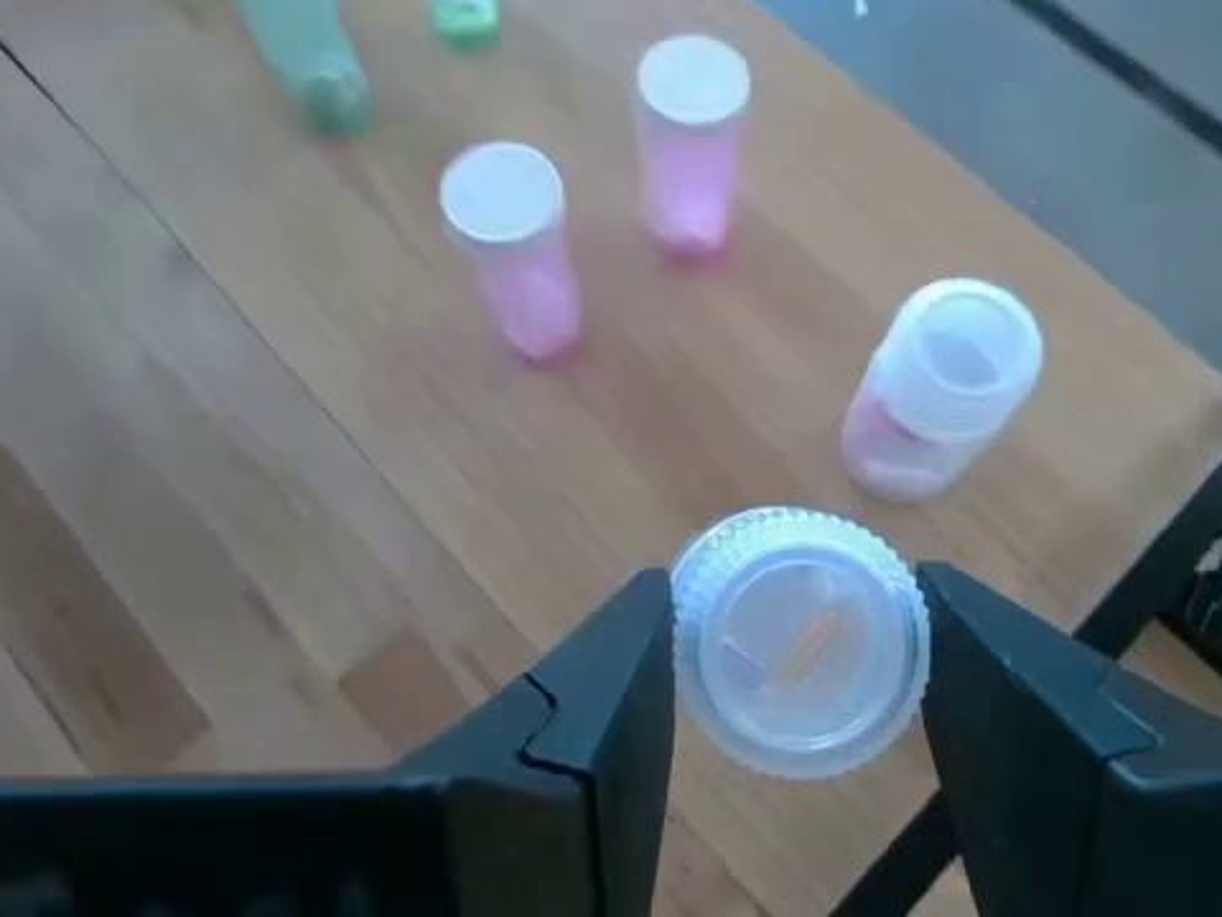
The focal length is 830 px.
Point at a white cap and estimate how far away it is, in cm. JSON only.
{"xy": [803, 632], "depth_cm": 10.0}
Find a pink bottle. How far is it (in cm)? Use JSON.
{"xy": [497, 187], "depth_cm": 18.6}
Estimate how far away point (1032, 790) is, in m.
0.070
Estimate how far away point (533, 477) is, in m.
0.225
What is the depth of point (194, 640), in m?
0.340
